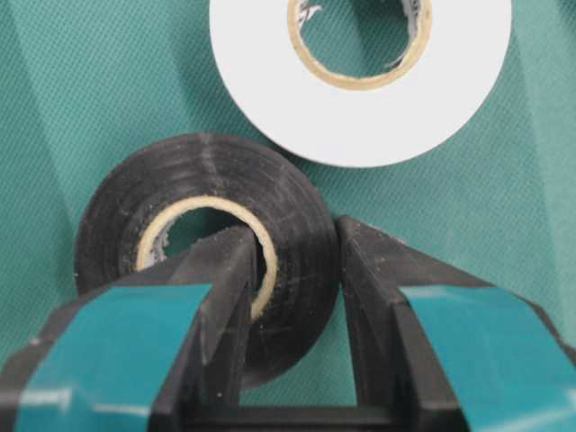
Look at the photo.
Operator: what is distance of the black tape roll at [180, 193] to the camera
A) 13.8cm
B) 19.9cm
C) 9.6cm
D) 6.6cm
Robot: A) 13.8cm
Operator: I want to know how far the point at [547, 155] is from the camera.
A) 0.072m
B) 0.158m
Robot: B) 0.158m
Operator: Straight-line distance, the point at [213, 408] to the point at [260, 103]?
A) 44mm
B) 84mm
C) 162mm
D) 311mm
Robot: B) 84mm
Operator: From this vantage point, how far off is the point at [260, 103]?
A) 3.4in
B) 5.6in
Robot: B) 5.6in
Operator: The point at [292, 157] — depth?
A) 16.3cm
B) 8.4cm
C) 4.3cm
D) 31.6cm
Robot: A) 16.3cm
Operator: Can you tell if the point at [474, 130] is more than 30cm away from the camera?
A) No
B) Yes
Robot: A) No
